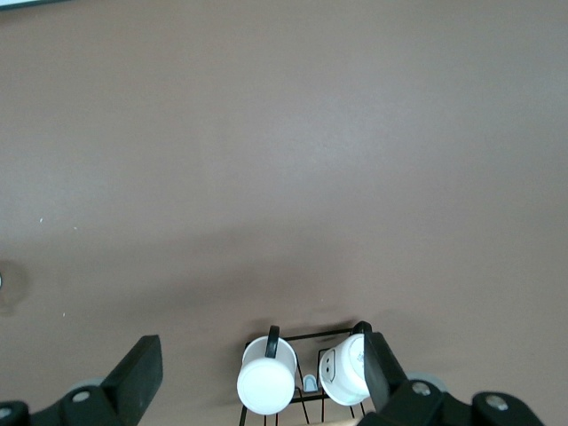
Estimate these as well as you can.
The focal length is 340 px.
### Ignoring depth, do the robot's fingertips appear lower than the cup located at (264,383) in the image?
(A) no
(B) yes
(A)

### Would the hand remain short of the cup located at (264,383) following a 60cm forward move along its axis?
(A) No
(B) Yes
(A)

